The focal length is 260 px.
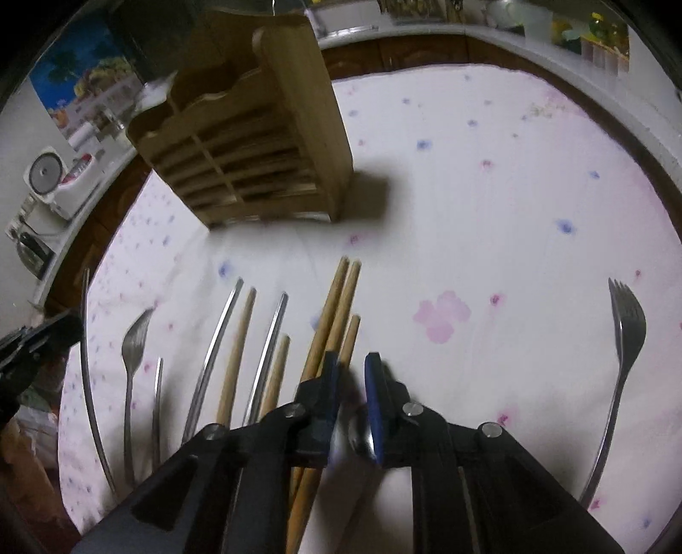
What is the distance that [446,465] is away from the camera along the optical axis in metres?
0.053

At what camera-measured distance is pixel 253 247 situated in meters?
0.191

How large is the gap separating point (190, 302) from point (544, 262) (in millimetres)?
250

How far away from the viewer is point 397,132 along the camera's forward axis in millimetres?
223

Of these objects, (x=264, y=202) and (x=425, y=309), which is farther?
(x=264, y=202)

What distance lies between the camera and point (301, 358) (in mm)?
138

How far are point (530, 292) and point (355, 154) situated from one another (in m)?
0.186

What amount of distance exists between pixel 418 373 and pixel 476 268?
6.7 cm

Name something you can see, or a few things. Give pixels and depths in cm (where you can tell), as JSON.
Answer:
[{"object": "rice cooker", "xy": [56, 179]}, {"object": "wooden chopsticks", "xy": [333, 315], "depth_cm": 14.5}, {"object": "spoon bowl", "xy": [360, 434], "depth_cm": 10.9}]

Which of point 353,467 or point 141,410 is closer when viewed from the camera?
point 353,467

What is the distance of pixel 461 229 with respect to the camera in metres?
0.149

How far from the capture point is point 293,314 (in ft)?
0.500

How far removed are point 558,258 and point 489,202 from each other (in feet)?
0.202

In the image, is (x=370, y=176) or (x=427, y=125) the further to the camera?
(x=427, y=125)

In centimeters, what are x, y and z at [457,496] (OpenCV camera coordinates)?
(2.6, 4.7, 4.3)

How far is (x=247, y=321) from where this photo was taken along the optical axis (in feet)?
0.521

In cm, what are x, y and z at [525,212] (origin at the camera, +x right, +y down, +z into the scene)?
(12.1, -5.4, 14.2)

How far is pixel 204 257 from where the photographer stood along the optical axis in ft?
0.670
